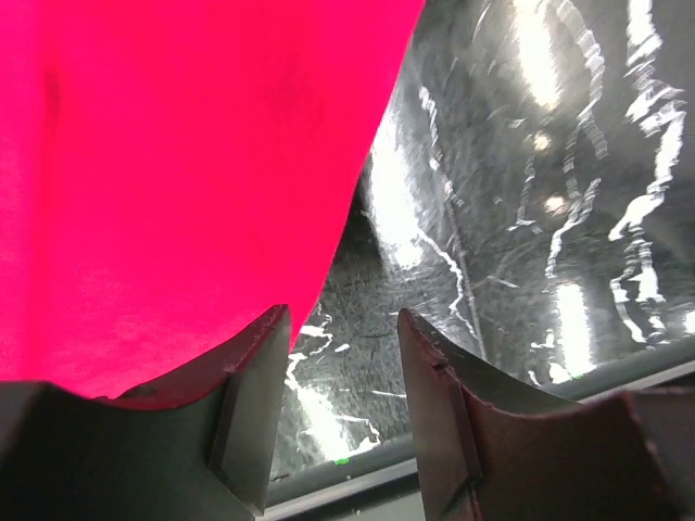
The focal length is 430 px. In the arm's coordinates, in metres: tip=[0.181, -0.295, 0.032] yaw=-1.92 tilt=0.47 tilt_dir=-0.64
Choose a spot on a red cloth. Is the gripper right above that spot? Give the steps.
Red cloth: pixel (187, 138)
Spot straight below the gripper: (336, 289)
Gap right in the picture ≈ -0.048 m
Gap up in the picture ≈ 0.059 m
Picture right, in the arm's axes = (cos(yaw), sin(yaw)) = (cos(-1.92), sin(-1.92)) = (-0.342, -0.940)
Picture up, in the arm's axes = (-sin(yaw), cos(yaw)) = (0.940, -0.342)
Move = gap right × picture right + gap up × picture up = -0.048 × (-0.342, -0.940) + 0.059 × (0.940, -0.342) = (0.072, 0.025) m
Target = tip + move = (0.181, -0.295) + (0.072, 0.025) = (0.253, -0.270) m
Distance to move = √(0.072² + 0.025²) = 0.076 m
Lined up (within 0.02 m)? 0.076 ≥ 0.02, so no
